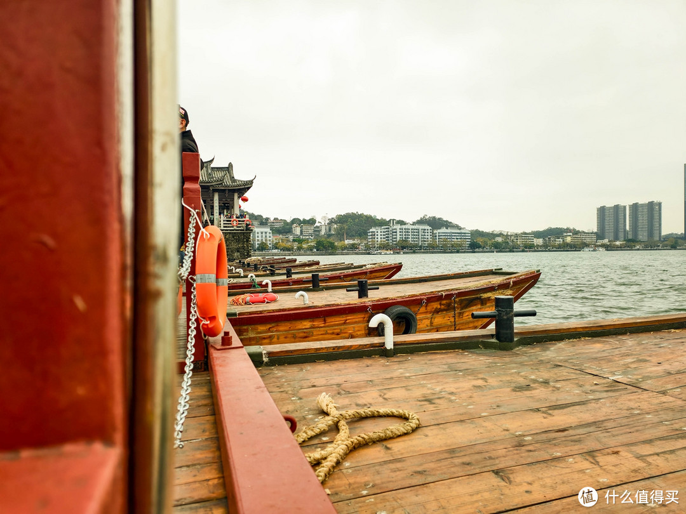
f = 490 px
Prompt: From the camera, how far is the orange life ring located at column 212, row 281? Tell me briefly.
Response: 311.2 centimetres from the camera.

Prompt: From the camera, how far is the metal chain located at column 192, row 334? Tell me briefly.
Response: 252.5 centimetres from the camera.

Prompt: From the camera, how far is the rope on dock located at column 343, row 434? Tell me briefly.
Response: 244.1 centimetres from the camera.

